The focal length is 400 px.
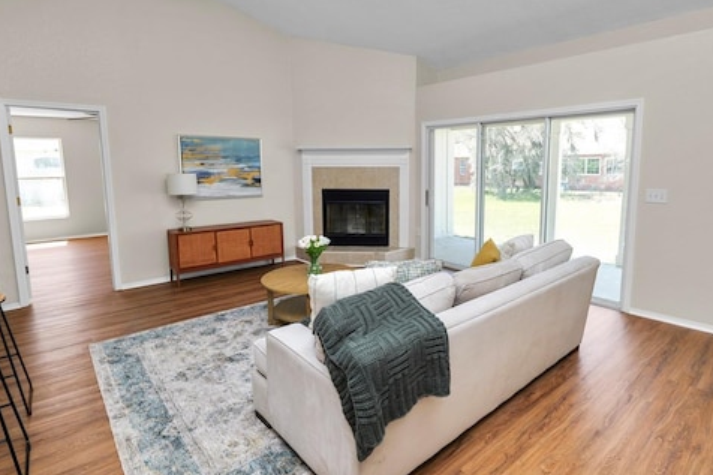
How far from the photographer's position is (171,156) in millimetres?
5235

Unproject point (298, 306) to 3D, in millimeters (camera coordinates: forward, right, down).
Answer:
(4009, -542, 659)

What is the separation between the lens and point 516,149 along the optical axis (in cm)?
468

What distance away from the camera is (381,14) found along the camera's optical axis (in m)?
4.54

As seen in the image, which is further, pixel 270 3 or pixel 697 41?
pixel 270 3

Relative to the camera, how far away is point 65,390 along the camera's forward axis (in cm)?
287

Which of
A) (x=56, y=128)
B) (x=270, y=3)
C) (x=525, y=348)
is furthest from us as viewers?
(x=56, y=128)

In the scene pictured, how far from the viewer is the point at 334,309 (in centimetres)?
180

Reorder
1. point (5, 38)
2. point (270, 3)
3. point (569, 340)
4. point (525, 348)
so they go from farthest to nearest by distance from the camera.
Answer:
point (270, 3) > point (5, 38) > point (569, 340) > point (525, 348)

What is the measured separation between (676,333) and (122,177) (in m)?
5.95

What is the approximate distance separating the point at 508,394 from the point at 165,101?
16.2ft

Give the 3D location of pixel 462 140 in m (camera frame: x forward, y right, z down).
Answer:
(5.29, 1.44, -1.32)

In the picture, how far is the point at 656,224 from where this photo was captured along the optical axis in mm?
3548

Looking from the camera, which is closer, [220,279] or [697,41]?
[697,41]

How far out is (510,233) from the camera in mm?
4959

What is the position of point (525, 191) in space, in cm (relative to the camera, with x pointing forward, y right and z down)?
(464, 201, -56)

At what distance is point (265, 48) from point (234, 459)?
519 centimetres

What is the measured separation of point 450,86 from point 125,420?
4751 mm

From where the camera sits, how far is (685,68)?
3186mm

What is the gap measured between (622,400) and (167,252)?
5.05 m

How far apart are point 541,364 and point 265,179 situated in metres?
4.51

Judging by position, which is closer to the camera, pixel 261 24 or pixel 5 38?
pixel 5 38

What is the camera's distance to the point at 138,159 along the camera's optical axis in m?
5.02
